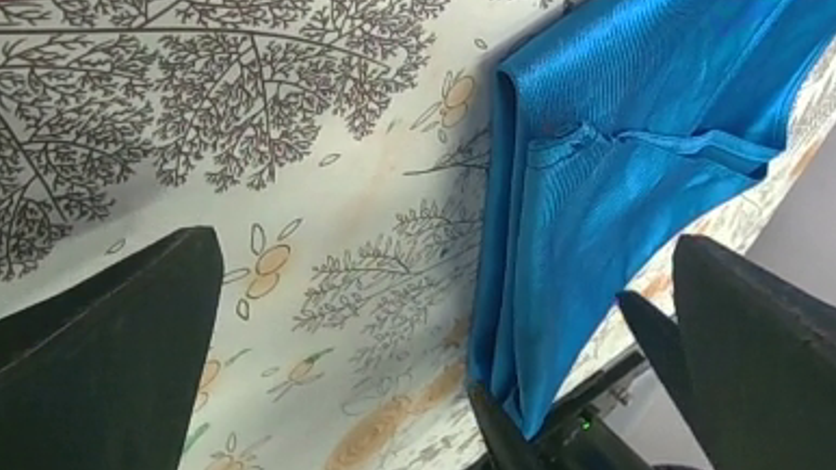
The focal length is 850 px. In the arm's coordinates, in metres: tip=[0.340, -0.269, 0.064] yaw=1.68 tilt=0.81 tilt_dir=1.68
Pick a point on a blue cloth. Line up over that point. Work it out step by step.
Blue cloth: at (644, 109)
Spot straight below the gripper: (283, 120)
Error right in the picture ≈ 0.126 m
Error up in the picture ≈ -0.083 m
Picture right, in the arm's axes = (cos(yaw), sin(yaw)) = (cos(1.68), sin(1.68)) = (-0.109, 0.994)
Picture up, in the arm's axes = (-sin(yaw), cos(yaw)) = (-0.994, -0.109)
Move = error right × picture right + error up × picture up = 0.126 × (-0.109, 0.994) + (-0.083) × (-0.994, -0.109) = (0.069, 0.134) m
Goal = tip + move = (0.340, -0.269) + (0.069, 0.134) = (0.409, -0.135) m
Distance to move = √(0.069² + 0.134²) = 0.151 m
Already lined up (within 0.02 m)? 0.151 ≥ 0.02, so no
